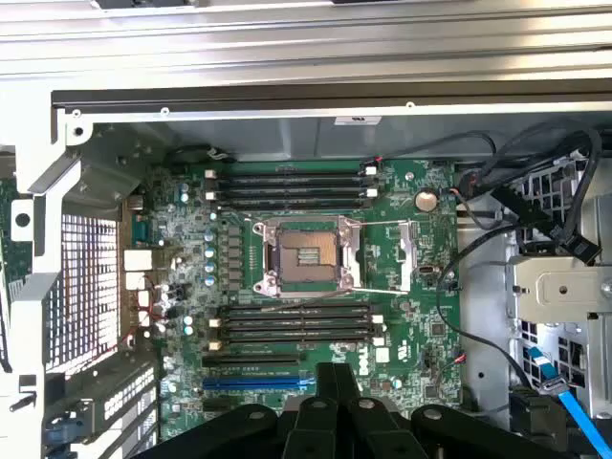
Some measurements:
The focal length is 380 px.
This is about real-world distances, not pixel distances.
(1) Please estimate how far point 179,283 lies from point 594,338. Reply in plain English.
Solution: That's roughly 343 mm.
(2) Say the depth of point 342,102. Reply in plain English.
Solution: It's roughly 211 mm from the lens.
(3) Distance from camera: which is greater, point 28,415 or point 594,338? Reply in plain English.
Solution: Probably point 594,338.
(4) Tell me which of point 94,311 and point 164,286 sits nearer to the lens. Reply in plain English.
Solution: Should be point 94,311.
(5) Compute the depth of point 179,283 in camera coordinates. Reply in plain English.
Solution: Looks like 358 mm.
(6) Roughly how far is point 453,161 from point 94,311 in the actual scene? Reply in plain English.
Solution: They're about 337 mm apart.
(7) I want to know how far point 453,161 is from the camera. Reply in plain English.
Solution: I'd say 360 mm.
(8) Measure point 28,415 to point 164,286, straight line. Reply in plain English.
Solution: My estimate is 156 mm.
